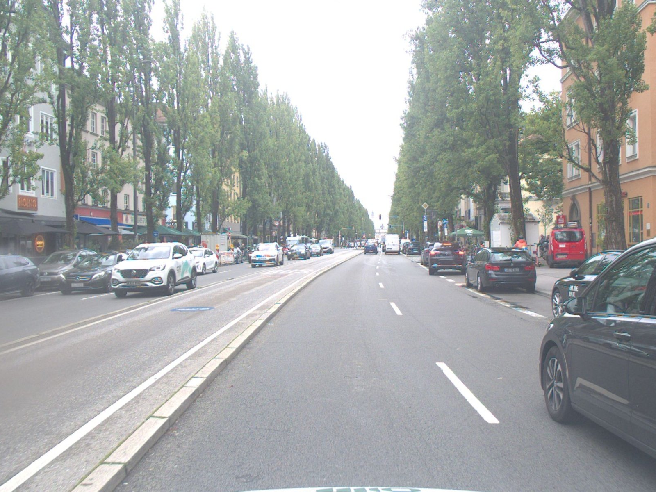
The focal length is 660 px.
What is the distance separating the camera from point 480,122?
122 ft

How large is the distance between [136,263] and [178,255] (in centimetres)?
164

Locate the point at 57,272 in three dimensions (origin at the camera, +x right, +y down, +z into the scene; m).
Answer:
(-10.82, 1.00, 26.59)

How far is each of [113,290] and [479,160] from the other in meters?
22.6

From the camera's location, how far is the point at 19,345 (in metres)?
10.4

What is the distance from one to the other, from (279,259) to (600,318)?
4230 centimetres

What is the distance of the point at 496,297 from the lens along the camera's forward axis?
18.8 m

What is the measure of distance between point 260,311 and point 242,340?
404cm

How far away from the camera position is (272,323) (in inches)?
497

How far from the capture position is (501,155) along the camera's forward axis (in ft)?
128

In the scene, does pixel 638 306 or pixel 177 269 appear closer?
pixel 638 306

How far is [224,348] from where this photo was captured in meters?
9.15

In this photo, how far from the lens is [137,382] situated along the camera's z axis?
23.0ft

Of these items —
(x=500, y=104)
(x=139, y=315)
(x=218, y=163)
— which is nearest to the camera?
(x=139, y=315)

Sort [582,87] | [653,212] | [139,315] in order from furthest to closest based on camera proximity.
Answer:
[653,212] > [582,87] > [139,315]

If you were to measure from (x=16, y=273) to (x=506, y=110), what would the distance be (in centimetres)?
2705

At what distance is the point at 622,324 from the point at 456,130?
39.0 meters

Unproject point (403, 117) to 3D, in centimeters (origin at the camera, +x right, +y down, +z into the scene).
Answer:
(905, -1469, 7900)

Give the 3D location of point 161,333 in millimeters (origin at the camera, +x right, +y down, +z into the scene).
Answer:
(-2737, 1367, 10919)

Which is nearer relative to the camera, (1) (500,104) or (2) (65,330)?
(2) (65,330)

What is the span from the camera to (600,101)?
940 inches

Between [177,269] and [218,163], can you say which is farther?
[218,163]

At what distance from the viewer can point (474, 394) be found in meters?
6.74
